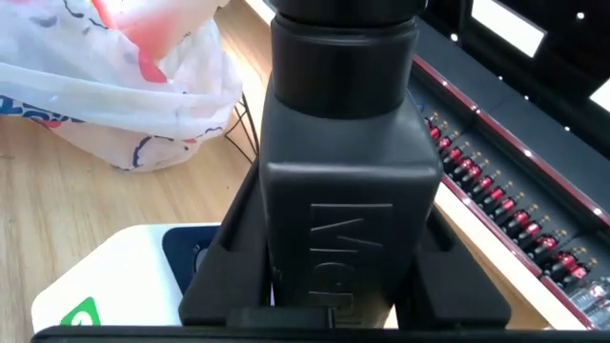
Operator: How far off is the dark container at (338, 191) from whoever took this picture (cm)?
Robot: The picture puts the dark container at (338, 191) at a depth of 5.8cm.
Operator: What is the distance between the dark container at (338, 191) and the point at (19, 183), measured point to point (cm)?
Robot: Going straight from the dark container at (338, 191) to the point at (19, 183) covers 17.5cm.
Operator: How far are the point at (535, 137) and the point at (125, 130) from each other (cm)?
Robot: Measured point to point, the point at (535, 137) and the point at (125, 130) are 186.9cm apart.
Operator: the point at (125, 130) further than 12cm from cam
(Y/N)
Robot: Y
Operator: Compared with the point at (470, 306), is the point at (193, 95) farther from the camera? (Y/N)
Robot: Y
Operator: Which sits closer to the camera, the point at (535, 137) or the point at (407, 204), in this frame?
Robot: Comparing the point at (535, 137) and the point at (407, 204), the smaller distance from the camera belongs to the point at (407, 204).
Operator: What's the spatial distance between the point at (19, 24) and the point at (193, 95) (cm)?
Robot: Going straight from the point at (19, 24) to the point at (193, 95) covers 9.4cm.
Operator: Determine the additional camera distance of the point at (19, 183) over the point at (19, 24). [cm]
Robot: The depth of the point at (19, 183) exceeds that of the point at (19, 24) by 3.4cm.
